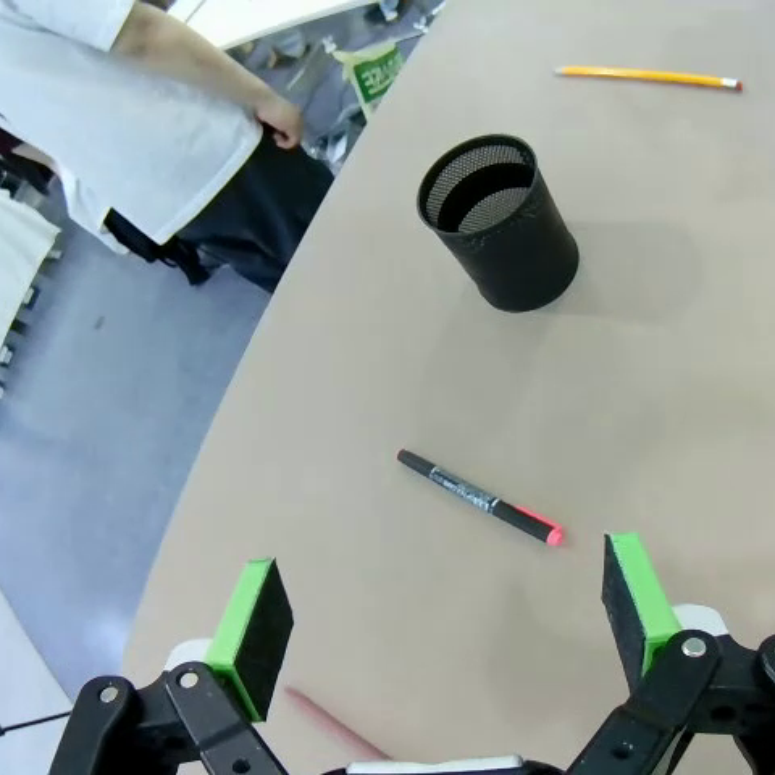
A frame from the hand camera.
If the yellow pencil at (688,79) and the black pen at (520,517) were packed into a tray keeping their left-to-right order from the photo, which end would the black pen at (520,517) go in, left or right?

Left.

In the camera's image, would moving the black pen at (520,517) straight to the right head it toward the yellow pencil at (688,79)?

Yes.

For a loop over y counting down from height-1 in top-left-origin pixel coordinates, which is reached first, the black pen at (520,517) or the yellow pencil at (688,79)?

The black pen.

